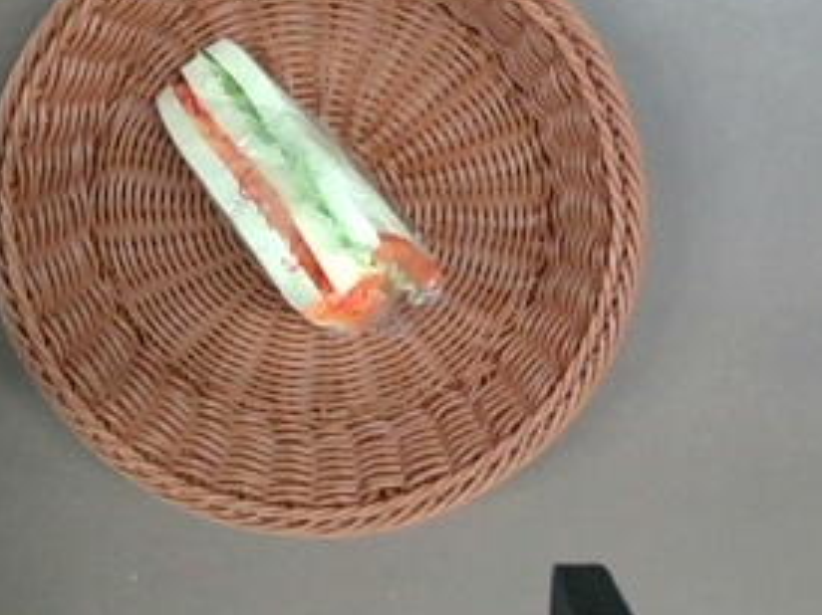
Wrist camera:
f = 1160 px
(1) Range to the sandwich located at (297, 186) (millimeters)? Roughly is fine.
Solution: 466mm.
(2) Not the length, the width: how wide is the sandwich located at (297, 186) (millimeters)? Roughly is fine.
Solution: 55mm.
